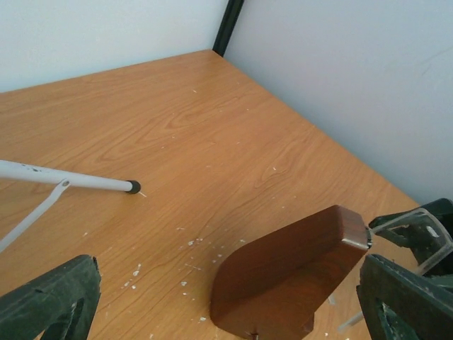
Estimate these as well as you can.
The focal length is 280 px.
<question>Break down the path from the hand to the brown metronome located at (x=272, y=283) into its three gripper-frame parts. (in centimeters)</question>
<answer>4.1cm right, 12.5cm down and 11.2cm forward from the fingertips.</answer>
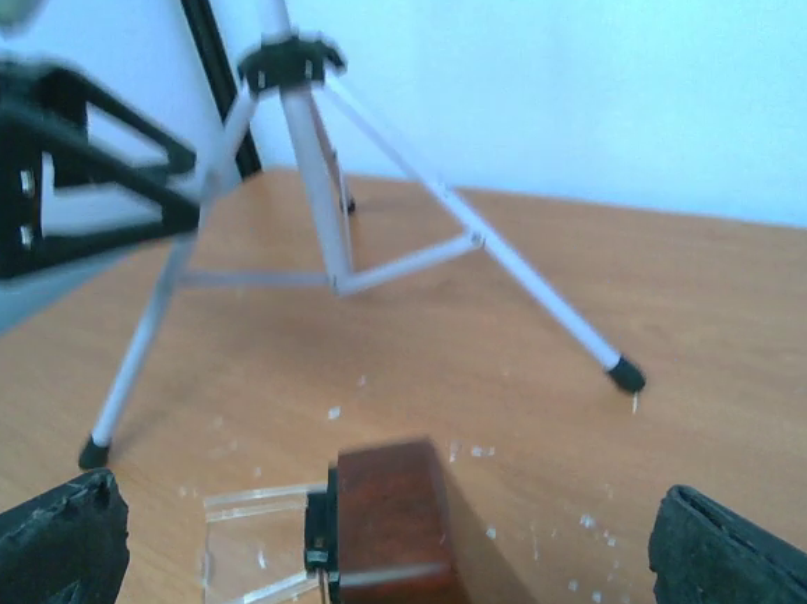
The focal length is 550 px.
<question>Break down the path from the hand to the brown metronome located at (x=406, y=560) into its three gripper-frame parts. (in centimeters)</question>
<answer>0.3cm right, 2.4cm down and 0.7cm forward from the fingertips.</answer>
